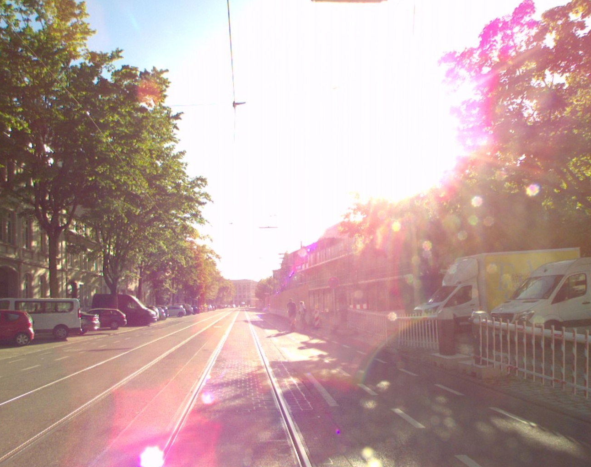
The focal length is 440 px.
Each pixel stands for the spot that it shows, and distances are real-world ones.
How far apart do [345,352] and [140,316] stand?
86.5 feet

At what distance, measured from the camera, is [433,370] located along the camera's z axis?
10326 mm

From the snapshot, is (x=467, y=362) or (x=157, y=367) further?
(x=157, y=367)

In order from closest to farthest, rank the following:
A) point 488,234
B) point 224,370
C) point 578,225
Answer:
point 224,370 < point 488,234 < point 578,225

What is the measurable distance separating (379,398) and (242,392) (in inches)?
91.1

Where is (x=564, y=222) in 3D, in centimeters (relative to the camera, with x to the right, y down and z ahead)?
(1486, -45, 2597)

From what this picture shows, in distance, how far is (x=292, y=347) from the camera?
1508 centimetres

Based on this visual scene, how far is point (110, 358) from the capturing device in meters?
12.4

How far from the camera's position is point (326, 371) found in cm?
968

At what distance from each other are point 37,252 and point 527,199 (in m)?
30.9

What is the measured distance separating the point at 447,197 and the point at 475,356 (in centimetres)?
735

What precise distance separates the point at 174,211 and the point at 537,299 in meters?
25.7

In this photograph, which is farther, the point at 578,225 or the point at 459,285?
the point at 578,225

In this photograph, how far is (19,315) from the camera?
56.9ft

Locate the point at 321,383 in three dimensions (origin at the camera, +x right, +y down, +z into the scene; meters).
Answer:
(0.49, 2.83, 8.18)

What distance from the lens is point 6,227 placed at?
2694 cm

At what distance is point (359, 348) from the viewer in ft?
49.1

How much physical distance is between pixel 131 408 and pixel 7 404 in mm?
2166

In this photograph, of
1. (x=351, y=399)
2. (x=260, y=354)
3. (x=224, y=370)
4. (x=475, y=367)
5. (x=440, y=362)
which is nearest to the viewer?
(x=351, y=399)

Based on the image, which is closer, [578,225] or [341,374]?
[341,374]

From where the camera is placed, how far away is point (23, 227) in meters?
29.1

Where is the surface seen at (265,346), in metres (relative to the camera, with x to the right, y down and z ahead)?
(-1.09, 3.99, 15.38)

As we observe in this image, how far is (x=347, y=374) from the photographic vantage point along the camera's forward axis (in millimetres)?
9365
